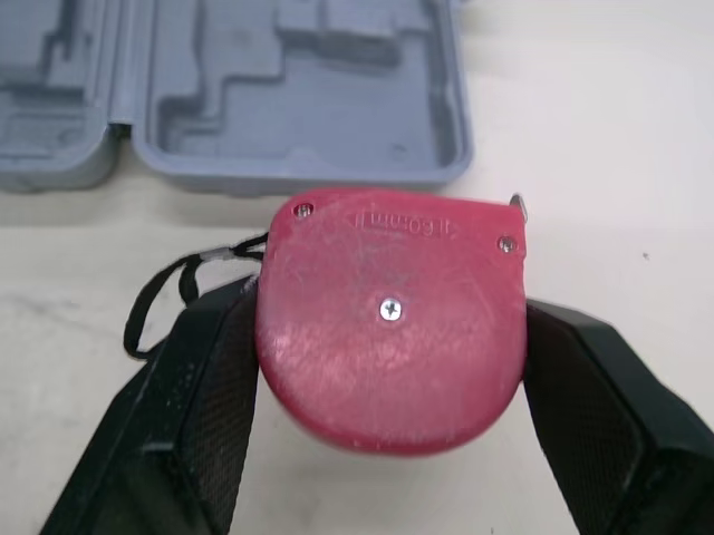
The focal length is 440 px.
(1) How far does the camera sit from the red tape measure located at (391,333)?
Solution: That's 87 mm.
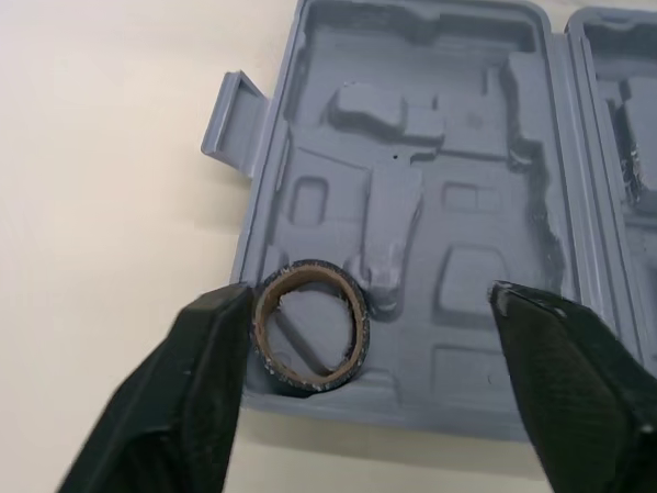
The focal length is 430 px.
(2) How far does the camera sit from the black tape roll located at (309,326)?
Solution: That's 147 mm.
